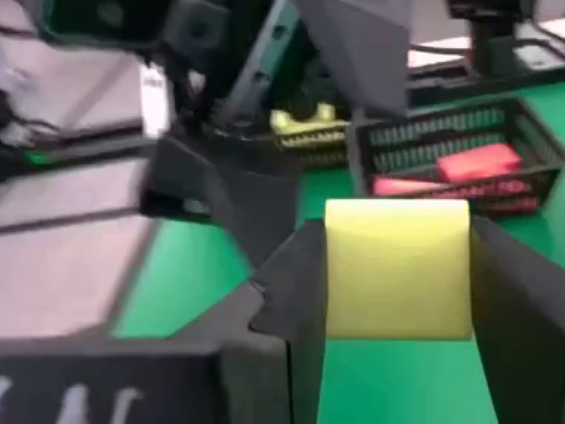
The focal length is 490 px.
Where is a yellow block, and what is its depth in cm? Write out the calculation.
Pixel: (398, 240)
Edges: (398, 199), (398, 338)
Size in the image = 338 - 199 = 139 px
Physical size: about 2.6 cm
Depth = focal length * physical size / size in the image = 490 * 2.6 / 139 = 9.2 cm
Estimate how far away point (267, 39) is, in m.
0.173
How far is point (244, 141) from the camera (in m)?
0.192
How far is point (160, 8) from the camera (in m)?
0.166
